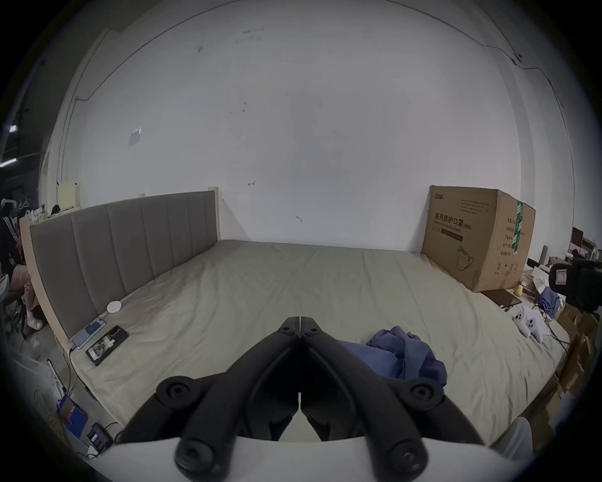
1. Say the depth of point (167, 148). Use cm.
~109.9 centimeters
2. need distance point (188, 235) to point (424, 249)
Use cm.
~154.3 centimeters
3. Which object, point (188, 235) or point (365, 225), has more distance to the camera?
point (365, 225)
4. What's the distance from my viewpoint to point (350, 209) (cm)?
~111.8 centimeters
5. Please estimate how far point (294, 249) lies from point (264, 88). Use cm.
~114.8 centimeters
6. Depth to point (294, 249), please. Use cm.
~108.9 centimeters
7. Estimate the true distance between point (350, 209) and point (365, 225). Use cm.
~14.8 centimeters
